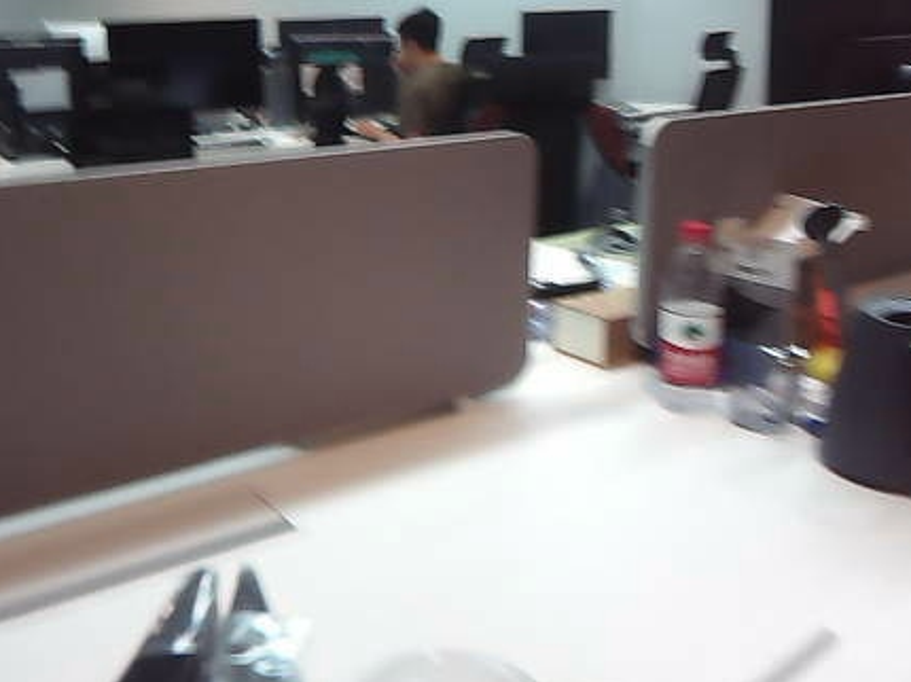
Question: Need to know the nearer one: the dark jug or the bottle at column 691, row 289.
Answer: That would be the dark jug.

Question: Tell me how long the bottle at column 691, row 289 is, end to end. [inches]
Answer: 9.0 inches.

